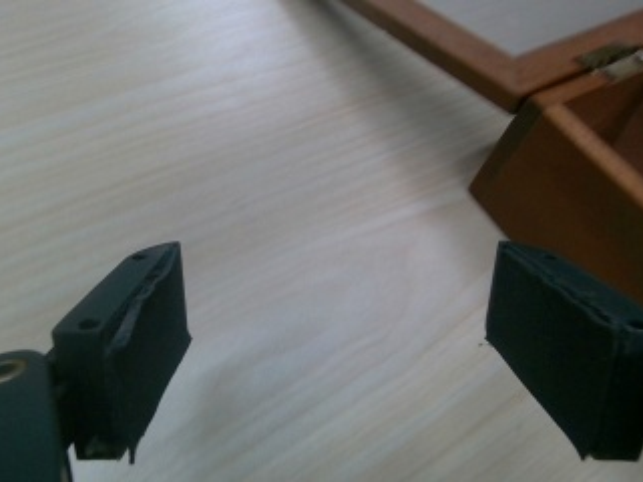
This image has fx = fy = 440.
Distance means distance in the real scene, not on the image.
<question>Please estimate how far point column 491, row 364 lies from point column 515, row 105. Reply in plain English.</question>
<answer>The distance is about 89 mm.</answer>
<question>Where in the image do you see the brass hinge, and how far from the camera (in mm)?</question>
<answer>column 617, row 61, 159 mm</answer>
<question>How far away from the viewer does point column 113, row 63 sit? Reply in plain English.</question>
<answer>I'd estimate 204 mm.</answer>
